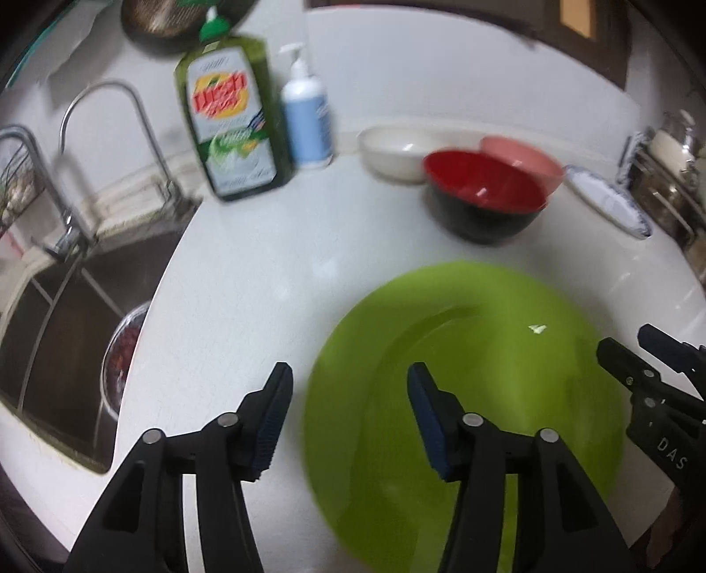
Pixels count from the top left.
Question: Which one is farther, camera-wise: the spot at pixel (x=435, y=298) or the spot at pixel (x=344, y=222)?
Answer: spot at pixel (x=344, y=222)

Question: What is the distance between the camera and the spot at pixel (x=234, y=415) in centimeters?
Answer: 7.7

Question: From the camera's point of view, which is nearer: the spot at pixel (x=510, y=440) or the spot at pixel (x=467, y=195)?
Answer: spot at pixel (x=510, y=440)

Question: Tell me how far into the scene the spot at pixel (x=205, y=414) sits, measured from the camera. In centimeters, please.
Answer: 15.3

Question: I need the actual distance from the spot at pixel (x=510, y=440) to the spot at pixel (x=435, y=298), not the on-screen one. In centimeters, please.
Answer: 11.6

Question: dist the spot at pixel (x=205, y=414) to the spot at pixel (x=344, y=222) in centimeters?
Answer: 21.3

Question: Under 5cm from the camera, the spot at pixel (x=363, y=503)?
Answer: No

